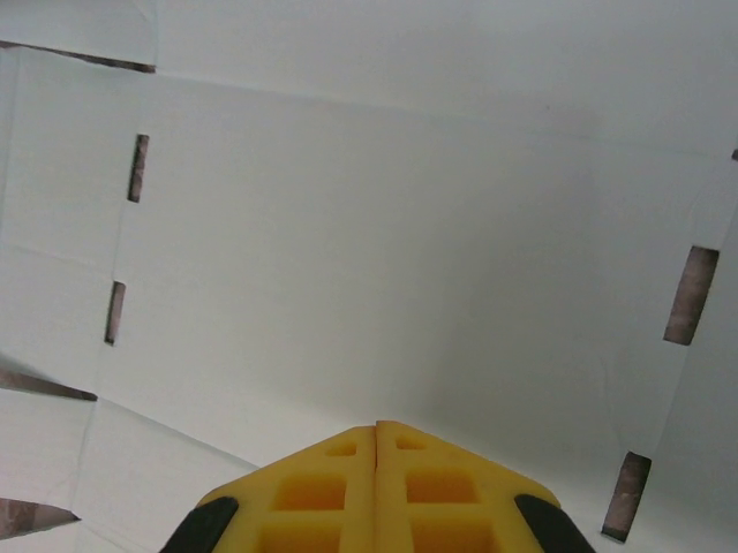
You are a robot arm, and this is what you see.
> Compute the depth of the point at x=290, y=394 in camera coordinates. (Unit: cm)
12.3
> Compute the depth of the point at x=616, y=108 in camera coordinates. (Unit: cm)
9.6
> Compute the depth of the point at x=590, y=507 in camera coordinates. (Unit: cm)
10.0
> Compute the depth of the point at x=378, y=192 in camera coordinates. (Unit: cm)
11.3
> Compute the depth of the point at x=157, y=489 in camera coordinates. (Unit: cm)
13.8
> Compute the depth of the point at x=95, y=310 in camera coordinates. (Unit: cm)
14.3
